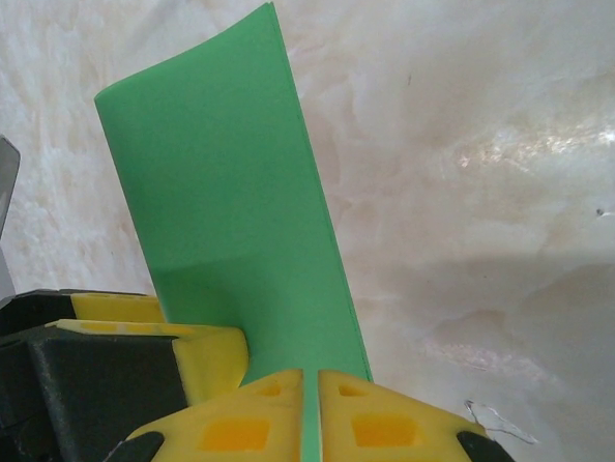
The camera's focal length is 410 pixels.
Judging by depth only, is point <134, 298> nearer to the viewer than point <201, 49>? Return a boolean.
False

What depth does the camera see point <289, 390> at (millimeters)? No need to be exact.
I'd estimate 78 millimetres.

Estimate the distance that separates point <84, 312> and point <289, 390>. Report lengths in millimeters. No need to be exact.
Roughly 138 millimetres in a straight line.

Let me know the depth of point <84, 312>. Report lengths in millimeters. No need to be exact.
I'd estimate 179 millimetres.

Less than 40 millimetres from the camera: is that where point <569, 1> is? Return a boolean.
False

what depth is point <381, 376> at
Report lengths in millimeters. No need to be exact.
Around 126 millimetres.

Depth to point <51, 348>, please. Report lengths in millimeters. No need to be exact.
It's about 107 millimetres away.

